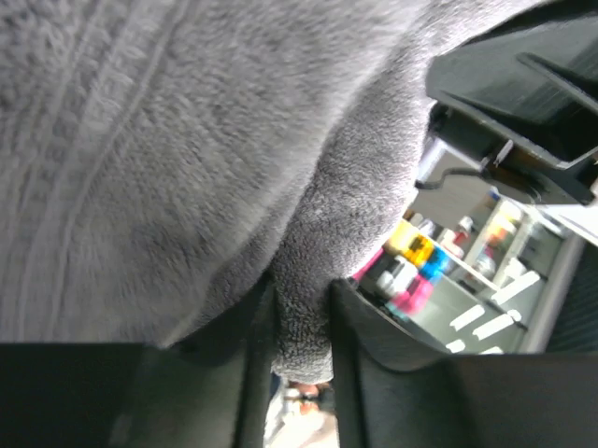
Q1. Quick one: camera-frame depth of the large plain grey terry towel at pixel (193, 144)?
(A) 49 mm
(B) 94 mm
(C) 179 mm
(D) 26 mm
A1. (B)

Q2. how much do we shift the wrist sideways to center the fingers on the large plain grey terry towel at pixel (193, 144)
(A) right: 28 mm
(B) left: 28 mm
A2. (B)

